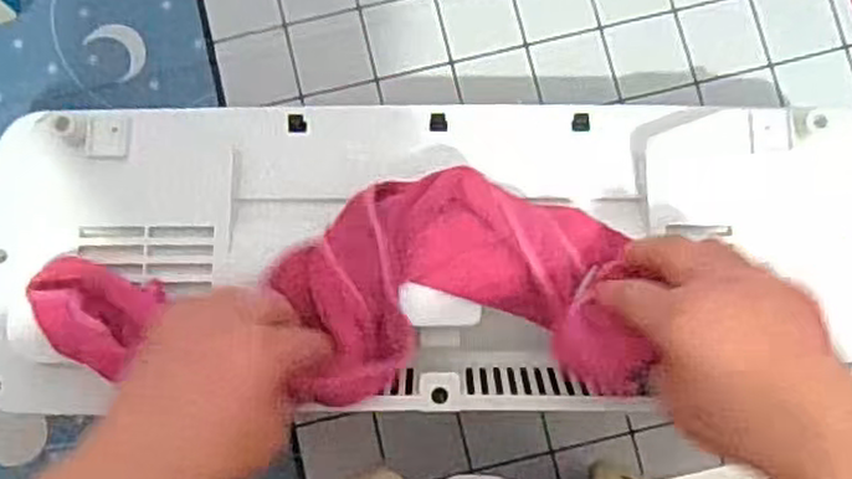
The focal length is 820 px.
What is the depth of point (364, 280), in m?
0.448
